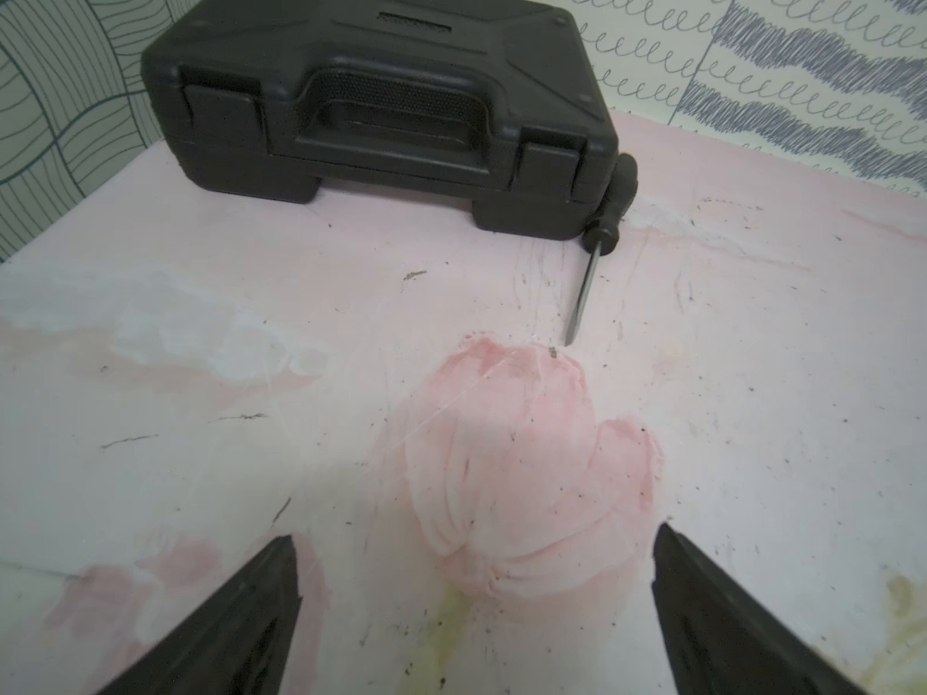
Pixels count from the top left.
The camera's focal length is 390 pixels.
<question>need to line the fingers up with the black hard case at (380, 109), which way, left or right? Tell me briefly.</question>
<answer>Confirmed: left.</answer>
<question>How far forward is the black hard case at (380, 109), measured from the fingertips along where the gripper points? (in cm) Tell me briefly.</question>
<answer>Looks like 17.3 centimeters.</answer>
<question>is the black-handled screwdriver at (603, 229) on the gripper's right side
True or false?</question>
<answer>true</answer>
<question>Along the gripper's forward direction, how far do the fingertips have left to the black-handled screwdriver at (603, 229)? (in cm) Tell me briefly.</question>
<answer>Approx. 17.1 centimeters.</answer>
